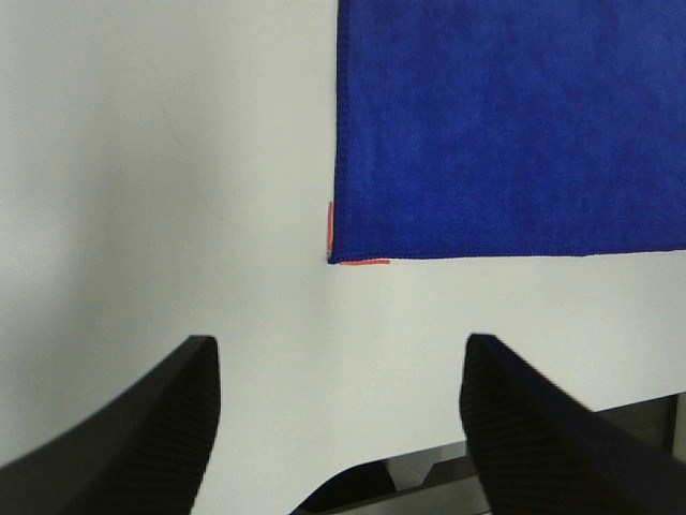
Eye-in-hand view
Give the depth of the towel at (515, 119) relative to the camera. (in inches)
12.0 inches.

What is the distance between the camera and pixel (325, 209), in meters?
0.255 meters.

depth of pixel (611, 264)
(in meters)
0.344 meters.

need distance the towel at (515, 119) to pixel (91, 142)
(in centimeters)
22.2 centimeters.

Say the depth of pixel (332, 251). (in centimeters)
25.6 centimeters.

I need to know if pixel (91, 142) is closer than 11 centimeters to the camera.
No.

